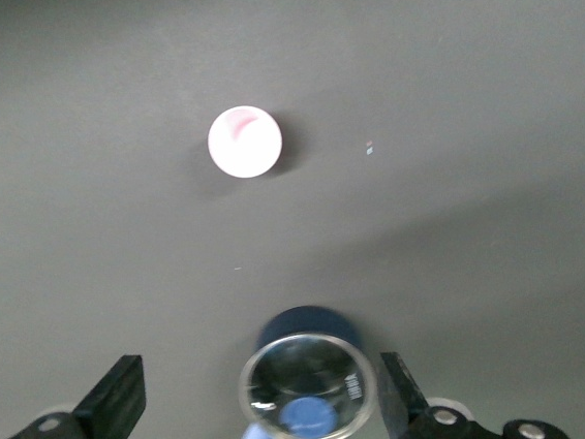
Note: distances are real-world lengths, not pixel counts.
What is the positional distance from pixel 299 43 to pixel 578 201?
1.340ft

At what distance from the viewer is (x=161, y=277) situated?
565 millimetres

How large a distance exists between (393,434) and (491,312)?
502 millimetres

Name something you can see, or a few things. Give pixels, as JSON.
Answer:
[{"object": "blue saucepan", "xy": [308, 384]}]

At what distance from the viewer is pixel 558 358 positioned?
1.900 ft

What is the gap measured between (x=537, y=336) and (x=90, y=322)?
2.149ft

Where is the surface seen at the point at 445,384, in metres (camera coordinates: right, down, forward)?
(0.231, 0.249, 0.597)

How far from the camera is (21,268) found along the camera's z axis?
0.568 meters

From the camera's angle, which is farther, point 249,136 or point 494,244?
point 494,244

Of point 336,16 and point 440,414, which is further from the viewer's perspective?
point 336,16

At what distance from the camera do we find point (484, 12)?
465 millimetres

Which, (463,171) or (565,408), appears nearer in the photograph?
(463,171)

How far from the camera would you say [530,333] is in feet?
1.868

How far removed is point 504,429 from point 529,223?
0.500 meters

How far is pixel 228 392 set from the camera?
2.011ft

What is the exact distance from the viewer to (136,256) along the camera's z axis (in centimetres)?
55.8

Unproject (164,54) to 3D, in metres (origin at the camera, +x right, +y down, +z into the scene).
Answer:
(-0.155, -0.201, 0.487)

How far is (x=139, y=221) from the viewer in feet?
1.786
